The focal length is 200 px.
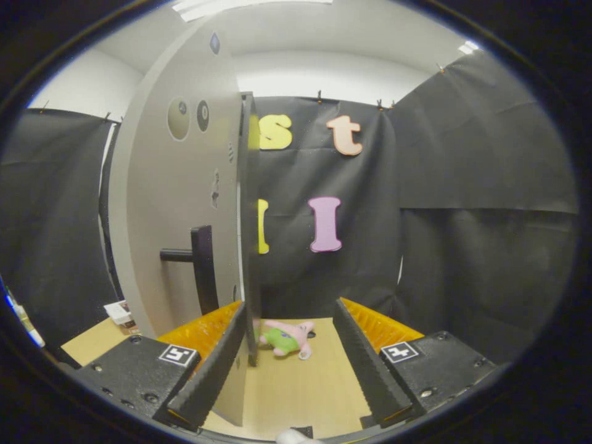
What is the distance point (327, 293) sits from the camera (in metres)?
1.058

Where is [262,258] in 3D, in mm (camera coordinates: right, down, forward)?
(-181, 228, 1070)

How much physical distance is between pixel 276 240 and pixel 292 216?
6.82 inches

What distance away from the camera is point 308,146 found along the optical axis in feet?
3.549

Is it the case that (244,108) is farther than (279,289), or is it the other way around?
(279,289)

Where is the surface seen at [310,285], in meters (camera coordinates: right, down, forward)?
(0.084, 0.401, 1.060)

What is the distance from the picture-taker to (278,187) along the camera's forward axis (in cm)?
107.6

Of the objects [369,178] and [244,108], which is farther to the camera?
[369,178]

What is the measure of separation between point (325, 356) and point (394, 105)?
1589mm

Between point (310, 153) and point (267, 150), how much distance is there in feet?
0.804

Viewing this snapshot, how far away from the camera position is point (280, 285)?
1.063 metres

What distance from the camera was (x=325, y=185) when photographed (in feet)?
3.530

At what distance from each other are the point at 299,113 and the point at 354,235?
0.903 meters

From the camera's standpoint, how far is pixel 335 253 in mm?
1065

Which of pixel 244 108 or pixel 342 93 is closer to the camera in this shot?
pixel 244 108

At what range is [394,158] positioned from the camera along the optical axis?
1.075 meters

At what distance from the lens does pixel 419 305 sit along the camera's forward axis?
0.854 m
